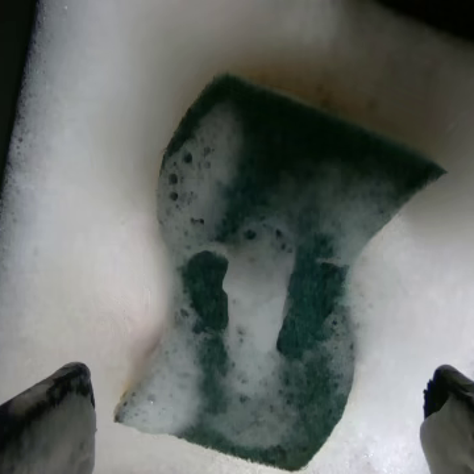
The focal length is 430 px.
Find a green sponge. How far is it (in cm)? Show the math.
Position in the image: (270, 290)
Edge pixels: (188, 440), (325, 114)
Apparent size = √((325 - 188)² + (440 - 114)²) = 354 px
True size ≈ 10.8 cm
Depth = focal length · true size / apparent size = 430 · 10.8 / 354 = 13.1 cm
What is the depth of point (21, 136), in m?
0.139
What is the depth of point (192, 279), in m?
0.127
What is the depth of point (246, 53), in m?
0.129
